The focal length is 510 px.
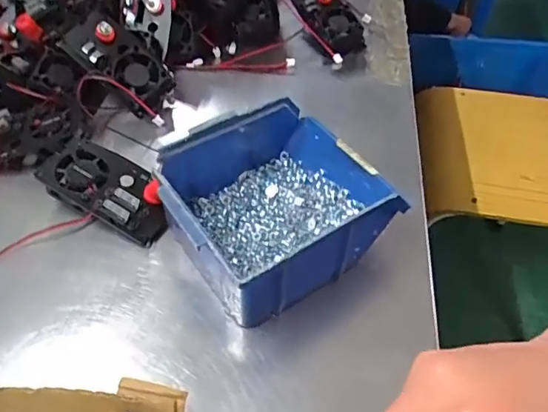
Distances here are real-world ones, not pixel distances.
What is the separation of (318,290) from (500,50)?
1.300 m

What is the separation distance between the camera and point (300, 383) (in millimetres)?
306

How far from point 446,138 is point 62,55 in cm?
79.0

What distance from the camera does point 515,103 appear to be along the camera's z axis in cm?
106.3

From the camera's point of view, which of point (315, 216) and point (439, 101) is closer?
point (315, 216)

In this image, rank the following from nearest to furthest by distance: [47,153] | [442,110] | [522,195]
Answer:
[47,153]
[522,195]
[442,110]

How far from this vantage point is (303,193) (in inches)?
15.53

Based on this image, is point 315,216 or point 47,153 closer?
point 315,216

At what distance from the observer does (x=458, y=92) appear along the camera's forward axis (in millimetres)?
1104

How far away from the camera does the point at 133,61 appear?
0.450 m

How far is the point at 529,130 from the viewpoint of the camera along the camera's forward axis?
1.095 m

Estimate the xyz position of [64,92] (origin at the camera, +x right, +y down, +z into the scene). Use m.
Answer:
(-0.181, -0.098, 0.443)

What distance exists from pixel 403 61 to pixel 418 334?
315mm

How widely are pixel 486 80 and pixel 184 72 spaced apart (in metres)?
1.148

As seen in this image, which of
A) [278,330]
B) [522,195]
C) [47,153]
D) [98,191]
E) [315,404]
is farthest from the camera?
[522,195]

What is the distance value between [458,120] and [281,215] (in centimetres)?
82.5

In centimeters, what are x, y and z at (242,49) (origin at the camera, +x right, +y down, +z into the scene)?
(-3.5, -17.6, 57.6)

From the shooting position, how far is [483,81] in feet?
4.660

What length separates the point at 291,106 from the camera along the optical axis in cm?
39.2

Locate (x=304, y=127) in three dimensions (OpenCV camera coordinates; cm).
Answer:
(2.4, -6.3, 40.7)

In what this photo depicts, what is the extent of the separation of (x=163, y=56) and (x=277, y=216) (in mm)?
219

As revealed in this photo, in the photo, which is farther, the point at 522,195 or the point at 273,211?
the point at 522,195

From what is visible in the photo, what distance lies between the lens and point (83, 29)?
18.01 inches
